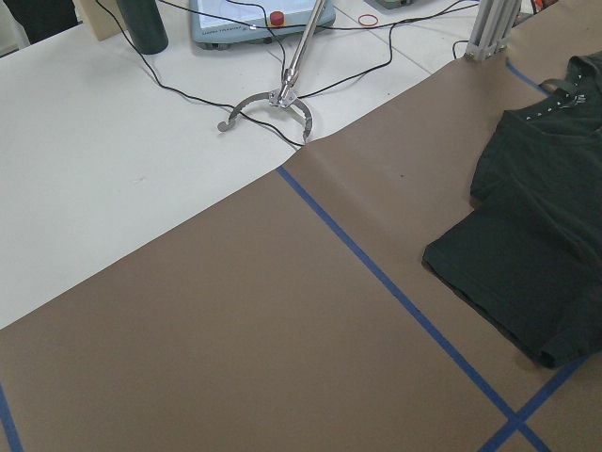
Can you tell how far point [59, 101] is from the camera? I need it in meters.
approx. 0.840 m
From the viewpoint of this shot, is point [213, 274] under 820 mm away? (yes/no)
yes
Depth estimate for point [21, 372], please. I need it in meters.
approx. 0.462 m
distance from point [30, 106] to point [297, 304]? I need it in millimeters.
approx. 696 mm
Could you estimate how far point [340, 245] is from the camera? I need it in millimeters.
approx. 528 mm
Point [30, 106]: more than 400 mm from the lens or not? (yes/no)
yes
